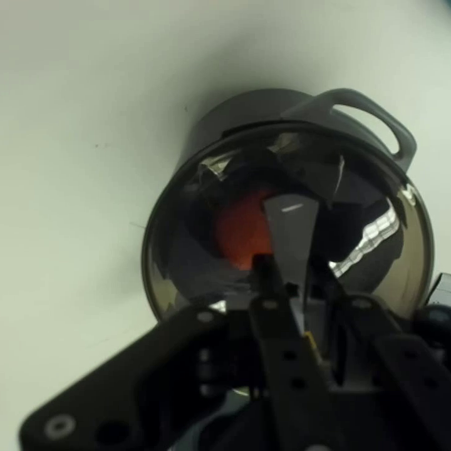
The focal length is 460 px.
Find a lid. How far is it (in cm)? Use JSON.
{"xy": [284, 161], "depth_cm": 17.8}
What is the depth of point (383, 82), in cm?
26.8
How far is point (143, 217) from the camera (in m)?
0.315
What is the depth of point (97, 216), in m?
0.314
